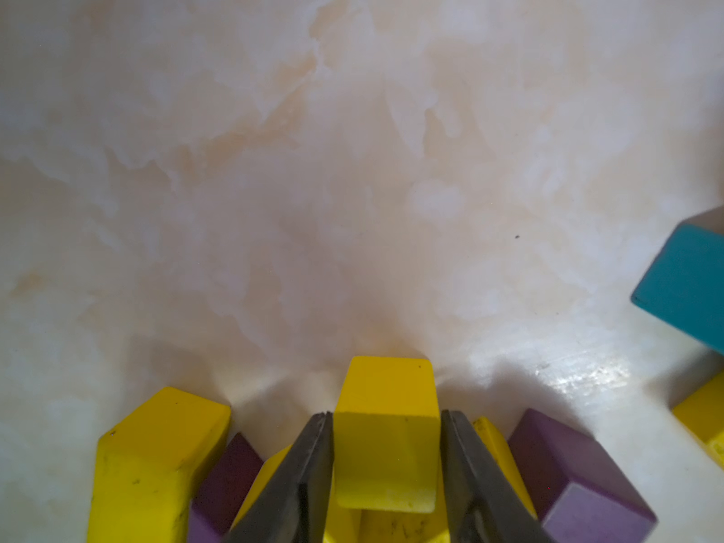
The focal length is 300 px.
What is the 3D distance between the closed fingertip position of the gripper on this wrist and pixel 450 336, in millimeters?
37

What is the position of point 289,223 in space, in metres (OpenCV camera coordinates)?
(-0.024, -0.016, 0.107)

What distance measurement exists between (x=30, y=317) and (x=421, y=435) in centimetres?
15.2

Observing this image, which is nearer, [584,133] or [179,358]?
[584,133]

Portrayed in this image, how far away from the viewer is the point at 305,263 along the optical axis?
10.9 cm

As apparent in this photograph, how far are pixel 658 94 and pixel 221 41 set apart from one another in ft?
0.447

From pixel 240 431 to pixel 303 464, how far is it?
67mm

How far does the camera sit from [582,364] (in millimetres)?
104

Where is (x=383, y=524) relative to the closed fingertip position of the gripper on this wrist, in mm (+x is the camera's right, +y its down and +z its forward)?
(0, 33, 9)

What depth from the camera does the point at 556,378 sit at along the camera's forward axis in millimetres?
106

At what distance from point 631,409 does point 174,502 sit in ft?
0.520

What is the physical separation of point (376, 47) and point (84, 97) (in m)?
0.098

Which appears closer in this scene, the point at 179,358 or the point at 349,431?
the point at 349,431

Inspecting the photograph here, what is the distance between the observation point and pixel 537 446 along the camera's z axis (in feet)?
0.321

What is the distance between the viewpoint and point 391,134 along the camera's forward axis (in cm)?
9.6

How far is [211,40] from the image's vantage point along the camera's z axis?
3.84 inches

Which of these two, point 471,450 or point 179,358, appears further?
point 179,358

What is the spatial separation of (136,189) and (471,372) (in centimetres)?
13.3

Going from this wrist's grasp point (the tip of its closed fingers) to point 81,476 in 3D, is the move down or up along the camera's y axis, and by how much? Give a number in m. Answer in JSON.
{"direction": "down", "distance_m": 0.035}

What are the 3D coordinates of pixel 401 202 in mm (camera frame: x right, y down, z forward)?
(14, -22, 100)

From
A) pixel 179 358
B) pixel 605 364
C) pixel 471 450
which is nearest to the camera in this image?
pixel 471 450

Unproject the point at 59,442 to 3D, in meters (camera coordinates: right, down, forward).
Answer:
(-0.125, 0.066, 0.139)

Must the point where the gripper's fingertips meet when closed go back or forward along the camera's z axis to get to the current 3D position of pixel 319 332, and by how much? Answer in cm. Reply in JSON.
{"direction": "forward", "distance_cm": 1.7}

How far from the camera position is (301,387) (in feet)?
0.394

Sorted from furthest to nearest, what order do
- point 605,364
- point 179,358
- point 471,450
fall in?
point 179,358
point 605,364
point 471,450

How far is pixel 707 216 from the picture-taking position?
89 mm

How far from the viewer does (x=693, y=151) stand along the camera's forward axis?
8.6 centimetres
